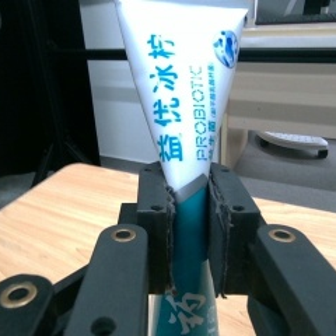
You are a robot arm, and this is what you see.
What depth would a depth sensor at the camera report for the white-and-teal toothpaste tube at [188, 105]? Answer in a sentence.
The range from the camera to the white-and-teal toothpaste tube at [188, 105] is 8.8 centimetres.
From the camera, how far is the surface at [67, 199]? Answer in a sentence.
Along the camera's viewing axis, the surface at [67, 199] is 45.5 centimetres out.
depth from camera for the surface at [17, 115]
Answer in a sentence.
The camera is separated from the surface at [17, 115] by 144.2 centimetres.
Need depth of the surface at [96, 55] from the camera. Answer in a sentence.
The surface at [96, 55] appears at a camera distance of 120.1 centimetres.
Give the depth of the surface at [259, 262] relative to the camera. Answer in a sentence.
The range from the camera to the surface at [259, 262] is 6.9 centimetres.
How far into the scene is the surface at [119, 180], counting from the camera? Answer in a sentence.
Seen from the camera, the surface at [119, 180] lies at a depth of 49.9 centimetres.
the camera and the surface at [131, 83] less than 90 centimetres apart? Reply YES or NO.
NO
